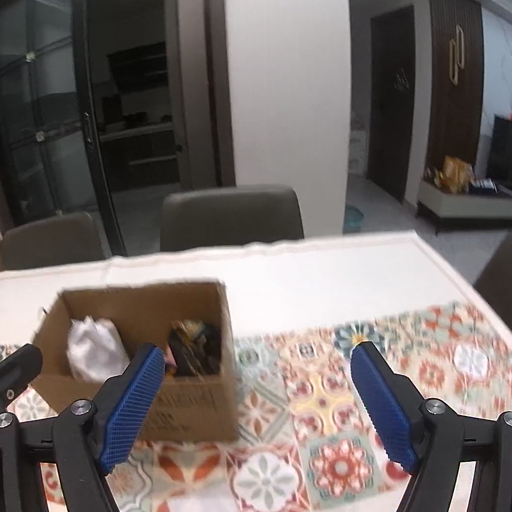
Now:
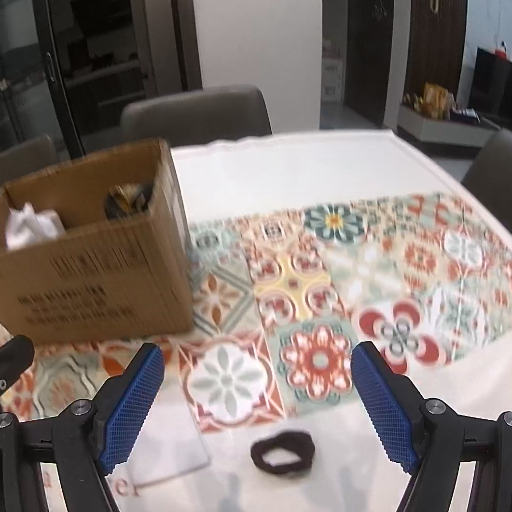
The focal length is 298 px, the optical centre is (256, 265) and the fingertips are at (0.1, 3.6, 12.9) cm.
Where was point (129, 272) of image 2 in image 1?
[197, 407]
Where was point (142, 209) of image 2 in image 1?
[204, 352]
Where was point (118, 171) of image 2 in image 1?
[177, 301]
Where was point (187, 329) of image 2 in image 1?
[234, 438]
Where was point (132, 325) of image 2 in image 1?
[186, 434]
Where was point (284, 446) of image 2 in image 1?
out of view
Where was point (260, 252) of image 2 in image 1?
[295, 371]
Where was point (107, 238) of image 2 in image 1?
[185, 389]
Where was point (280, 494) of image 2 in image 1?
out of view
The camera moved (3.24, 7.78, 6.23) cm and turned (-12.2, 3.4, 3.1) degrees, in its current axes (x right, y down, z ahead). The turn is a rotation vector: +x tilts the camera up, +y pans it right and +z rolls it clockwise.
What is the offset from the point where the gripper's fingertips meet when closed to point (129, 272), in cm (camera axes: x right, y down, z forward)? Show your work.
In image 1: (197, 407)
Lens distortion: too large to triangulate
Depth ≈ 21.7 cm
Right of the camera ≈ -10.0 cm
Down from the camera ≈ 0.5 cm
From the fingertips = (right, down, depth) − fingertips = (-10.0, 0.5, 21.7) − (0.1, 3.6, 12.9) = (-10.1, -3.1, 8.8) cm
Between the fingers? no
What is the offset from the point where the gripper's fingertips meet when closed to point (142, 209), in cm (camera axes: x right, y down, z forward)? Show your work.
In image 1: (204, 352)
Lens distortion: too large to triangulate
Depth ≈ 26.2 cm
Right of the camera ≈ -10.8 cm
Down from the camera ≈ -5.3 cm
From the fingertips = (right, down, depth) − fingertips = (-10.8, -5.3, 26.2) − (0.1, 3.6, 12.9) = (-10.9, -8.9, 13.3) cm
Between the fingers? no
